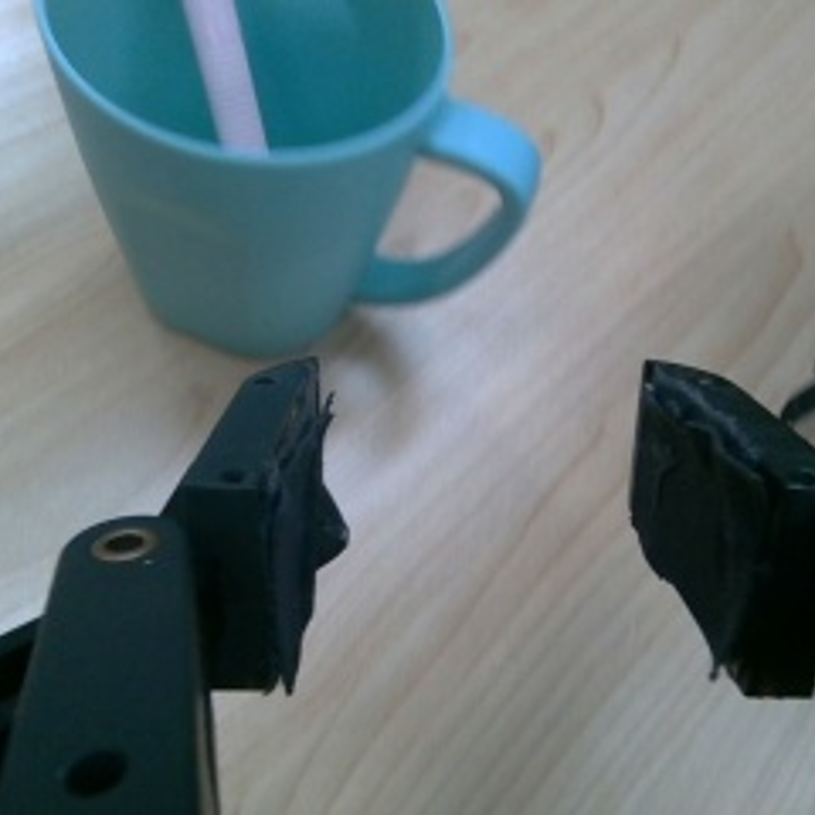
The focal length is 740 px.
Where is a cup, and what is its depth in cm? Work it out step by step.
Location: (246, 229)
Edges: (93, 178), (534, 178)
Apparent size = 534 − 93 = 441 px
Real size ≈ 10.1 cm
Distance = focal length × real size / apparent size = 740 × 10.1 / 441 = 16.9 cm
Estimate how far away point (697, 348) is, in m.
0.269
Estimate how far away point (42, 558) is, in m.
0.197
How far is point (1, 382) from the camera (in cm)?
21.4
